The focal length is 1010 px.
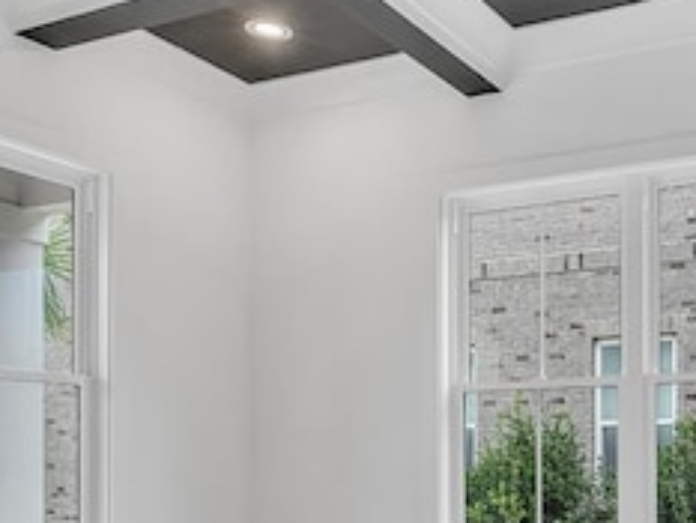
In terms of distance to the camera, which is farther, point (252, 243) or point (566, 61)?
point (252, 243)

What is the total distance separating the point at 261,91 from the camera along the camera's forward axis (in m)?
5.27

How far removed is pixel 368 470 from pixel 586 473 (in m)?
1.05

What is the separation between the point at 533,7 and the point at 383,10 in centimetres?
66

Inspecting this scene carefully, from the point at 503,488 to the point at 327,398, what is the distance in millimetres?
977

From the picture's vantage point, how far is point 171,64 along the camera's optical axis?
494cm

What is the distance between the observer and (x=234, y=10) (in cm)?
440

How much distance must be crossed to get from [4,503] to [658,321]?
8.92 ft

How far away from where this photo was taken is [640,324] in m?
4.13

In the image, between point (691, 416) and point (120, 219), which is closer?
point (691, 416)

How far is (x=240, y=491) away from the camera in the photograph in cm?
500

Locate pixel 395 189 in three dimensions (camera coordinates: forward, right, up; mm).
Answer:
(4838, 243, 321)

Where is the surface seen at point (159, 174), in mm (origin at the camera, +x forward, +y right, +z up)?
(4864, -800, 360)

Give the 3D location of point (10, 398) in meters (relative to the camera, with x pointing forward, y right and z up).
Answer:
(4.29, -1.30, -0.57)

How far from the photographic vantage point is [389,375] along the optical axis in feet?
15.4

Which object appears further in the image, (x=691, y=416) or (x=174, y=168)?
(x=174, y=168)

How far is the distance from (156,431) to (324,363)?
818 mm

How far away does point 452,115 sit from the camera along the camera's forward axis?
472 cm

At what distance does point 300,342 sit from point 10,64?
167cm

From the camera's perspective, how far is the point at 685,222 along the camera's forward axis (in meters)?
4.10

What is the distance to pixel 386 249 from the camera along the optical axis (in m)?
4.81
